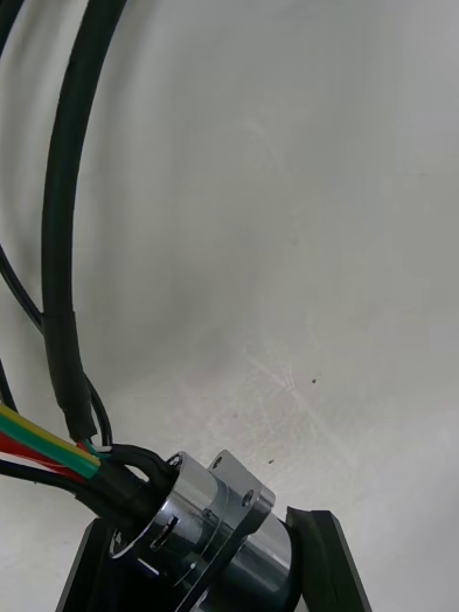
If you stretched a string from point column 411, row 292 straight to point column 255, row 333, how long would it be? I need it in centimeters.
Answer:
4.5
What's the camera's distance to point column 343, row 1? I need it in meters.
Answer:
0.092
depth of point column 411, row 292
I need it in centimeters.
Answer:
12.4
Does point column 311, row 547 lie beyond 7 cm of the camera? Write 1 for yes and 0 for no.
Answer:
1
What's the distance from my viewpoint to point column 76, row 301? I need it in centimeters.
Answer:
9.7
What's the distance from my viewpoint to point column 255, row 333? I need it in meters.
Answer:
0.114
